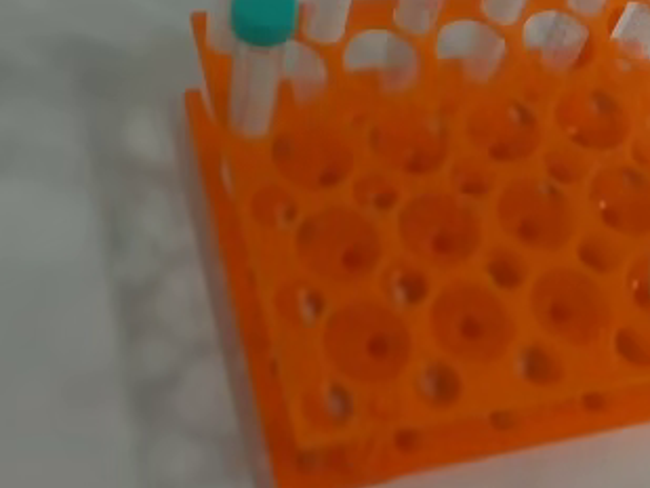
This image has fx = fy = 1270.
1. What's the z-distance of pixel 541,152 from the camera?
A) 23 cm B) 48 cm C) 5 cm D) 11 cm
B)
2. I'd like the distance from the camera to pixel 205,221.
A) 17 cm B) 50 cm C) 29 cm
B)
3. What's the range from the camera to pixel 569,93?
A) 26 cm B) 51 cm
B)
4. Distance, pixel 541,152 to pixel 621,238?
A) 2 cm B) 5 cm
B)
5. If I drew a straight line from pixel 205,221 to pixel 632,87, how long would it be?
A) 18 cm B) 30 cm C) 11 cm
A)
